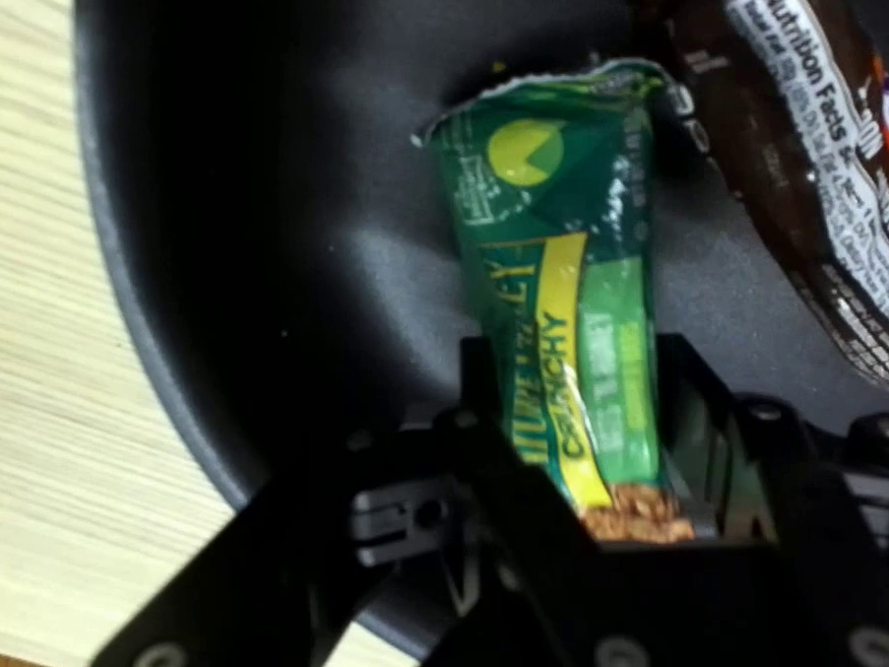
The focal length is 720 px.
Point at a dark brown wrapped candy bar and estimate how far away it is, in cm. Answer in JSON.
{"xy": [851, 195], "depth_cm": 13.9}
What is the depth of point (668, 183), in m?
0.166
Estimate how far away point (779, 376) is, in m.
0.192
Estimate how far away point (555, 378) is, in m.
0.145
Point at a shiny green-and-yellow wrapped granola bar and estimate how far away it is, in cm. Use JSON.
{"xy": [548, 203], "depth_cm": 13.5}
